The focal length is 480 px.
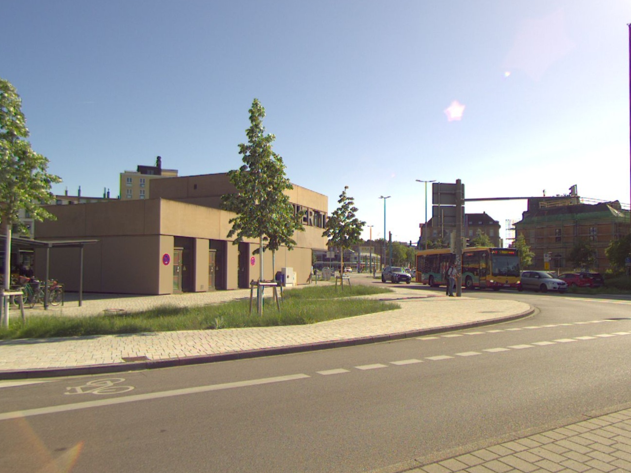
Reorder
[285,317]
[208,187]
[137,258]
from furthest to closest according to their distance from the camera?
[208,187]
[137,258]
[285,317]

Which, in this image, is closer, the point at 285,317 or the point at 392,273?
the point at 285,317

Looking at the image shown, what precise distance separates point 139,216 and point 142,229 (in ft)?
2.20

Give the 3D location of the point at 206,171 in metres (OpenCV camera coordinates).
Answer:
(-7.58, -4.32, 33.23)

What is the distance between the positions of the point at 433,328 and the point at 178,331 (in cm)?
579

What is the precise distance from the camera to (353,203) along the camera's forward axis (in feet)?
89.1

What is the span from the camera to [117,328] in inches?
433

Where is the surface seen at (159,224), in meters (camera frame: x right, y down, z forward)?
(-7.62, -0.58, 23.29)

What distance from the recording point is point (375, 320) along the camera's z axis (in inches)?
473

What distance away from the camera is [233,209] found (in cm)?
1394

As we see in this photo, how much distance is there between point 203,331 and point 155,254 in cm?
1410

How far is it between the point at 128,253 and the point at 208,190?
1021 cm

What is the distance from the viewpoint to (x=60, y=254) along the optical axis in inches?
1014

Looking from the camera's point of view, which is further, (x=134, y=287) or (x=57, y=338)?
(x=134, y=287)

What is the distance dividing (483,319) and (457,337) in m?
3.69

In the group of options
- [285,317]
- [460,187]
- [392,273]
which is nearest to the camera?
[285,317]

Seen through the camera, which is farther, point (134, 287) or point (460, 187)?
point (460, 187)

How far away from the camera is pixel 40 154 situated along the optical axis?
11816 millimetres

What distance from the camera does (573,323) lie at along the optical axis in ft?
39.1

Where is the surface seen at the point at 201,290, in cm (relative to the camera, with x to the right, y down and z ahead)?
(-587, 266, 2452)

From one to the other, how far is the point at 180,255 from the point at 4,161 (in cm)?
1330

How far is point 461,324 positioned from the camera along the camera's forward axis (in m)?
11.9

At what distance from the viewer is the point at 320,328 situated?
10528mm
